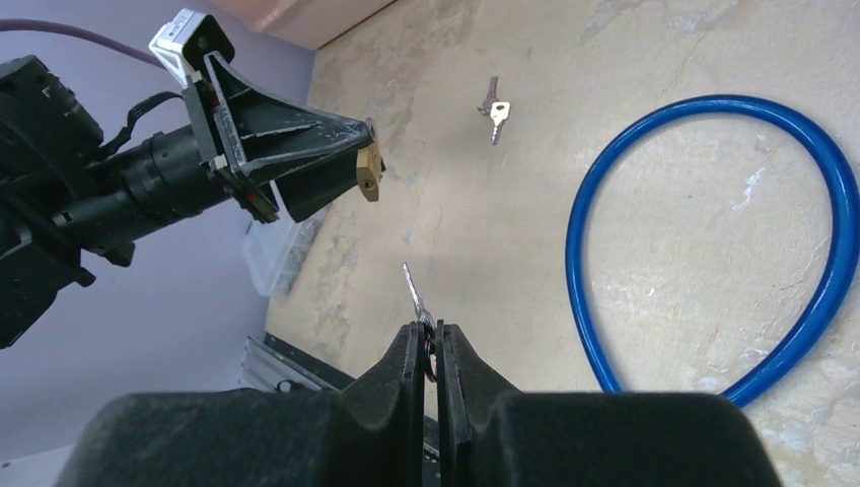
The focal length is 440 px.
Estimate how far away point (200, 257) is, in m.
0.711
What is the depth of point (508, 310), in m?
0.394
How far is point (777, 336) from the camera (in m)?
0.254
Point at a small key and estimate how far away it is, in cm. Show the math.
Pixel: (500, 111)
Opposite edges: (499, 102), (499, 136)
Span in pixels = 136 - 102 = 34 px
Actual span ≈ 3.5 cm
Depth = focal length × actual span / span in pixels = 440 × 3.5 / 34 = 45.3 cm
